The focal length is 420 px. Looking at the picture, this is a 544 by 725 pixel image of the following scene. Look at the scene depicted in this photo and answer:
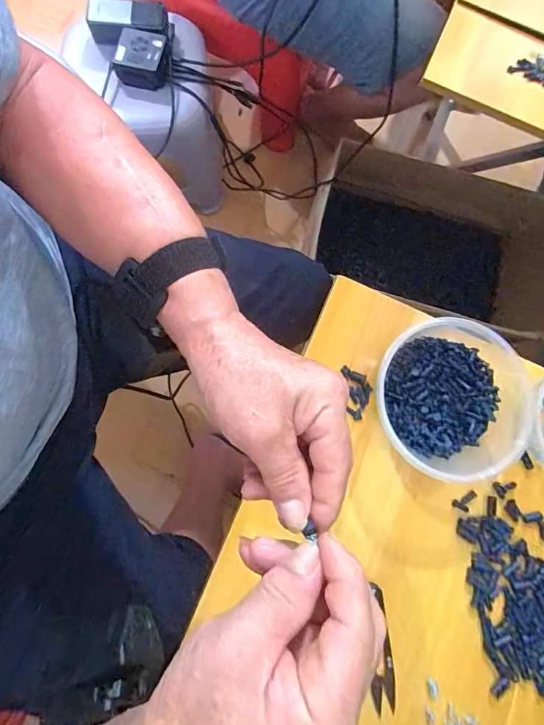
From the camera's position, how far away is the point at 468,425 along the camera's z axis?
43.9 centimetres

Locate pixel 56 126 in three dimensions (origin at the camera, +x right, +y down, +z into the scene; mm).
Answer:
(-130, -142, 226)

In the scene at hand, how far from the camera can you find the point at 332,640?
202 mm

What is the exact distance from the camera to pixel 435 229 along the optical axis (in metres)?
0.976

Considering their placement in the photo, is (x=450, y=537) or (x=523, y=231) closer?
(x=450, y=537)

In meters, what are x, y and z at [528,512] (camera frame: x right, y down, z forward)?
(0.248, 0.140, 0.455)

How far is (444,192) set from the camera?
2.903ft

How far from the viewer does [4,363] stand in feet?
0.853

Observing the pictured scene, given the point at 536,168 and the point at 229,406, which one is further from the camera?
the point at 536,168

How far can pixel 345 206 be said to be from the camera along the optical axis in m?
1.019

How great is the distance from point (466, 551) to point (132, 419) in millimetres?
670

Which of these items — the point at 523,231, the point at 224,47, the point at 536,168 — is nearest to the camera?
the point at 224,47

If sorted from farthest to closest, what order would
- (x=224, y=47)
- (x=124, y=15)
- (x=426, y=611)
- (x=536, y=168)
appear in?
1. (x=536, y=168)
2. (x=224, y=47)
3. (x=124, y=15)
4. (x=426, y=611)

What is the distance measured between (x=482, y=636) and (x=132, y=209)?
47.6 cm

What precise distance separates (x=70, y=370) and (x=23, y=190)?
150 mm

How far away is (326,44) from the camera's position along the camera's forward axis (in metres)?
0.630

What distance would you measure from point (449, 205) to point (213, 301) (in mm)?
849

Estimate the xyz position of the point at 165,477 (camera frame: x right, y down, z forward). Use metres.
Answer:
(-0.219, 0.224, 0.889)

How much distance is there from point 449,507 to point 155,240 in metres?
0.380

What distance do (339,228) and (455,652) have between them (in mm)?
881

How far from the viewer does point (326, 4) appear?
58.2 cm

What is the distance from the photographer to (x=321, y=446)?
0.775 ft

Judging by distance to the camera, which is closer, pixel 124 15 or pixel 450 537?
pixel 450 537
